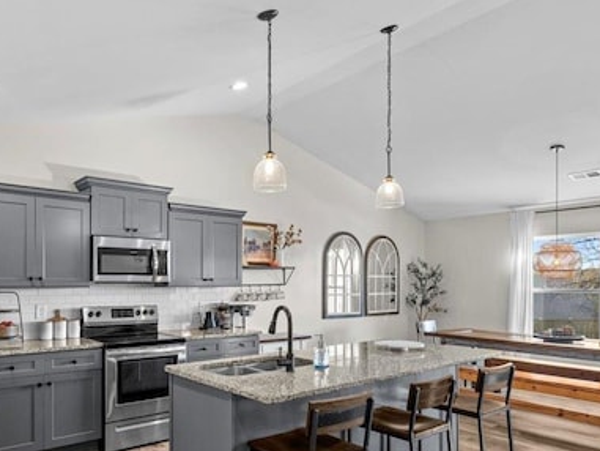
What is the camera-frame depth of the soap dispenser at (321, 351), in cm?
313.3
